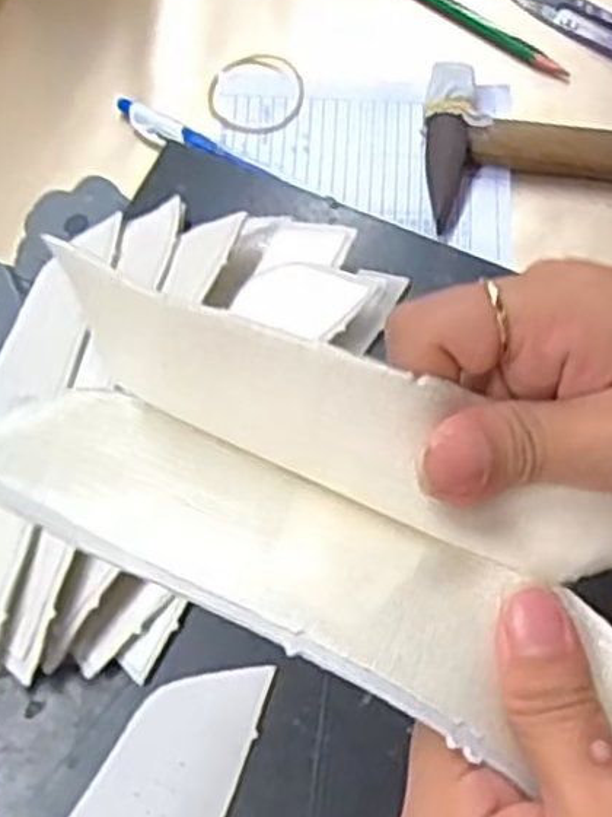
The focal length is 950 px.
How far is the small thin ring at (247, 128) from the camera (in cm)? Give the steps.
Endpoints: (206, 94), (305, 94)
Real size ≈ 4.8 cm
Size in the image = 305 - 206 = 99 px
Distance = focal length · real size / size in the image = 950 · 4.8 / 99 = 46.1 cm
